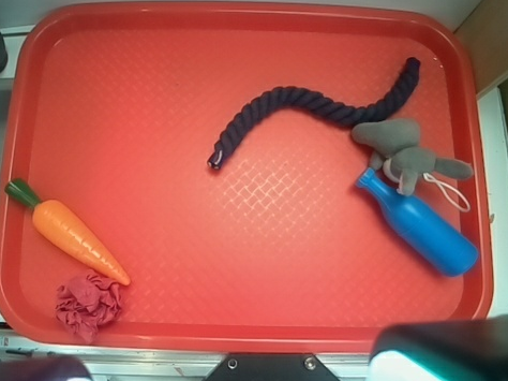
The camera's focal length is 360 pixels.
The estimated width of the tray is 41 cm.
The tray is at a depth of 28 cm.
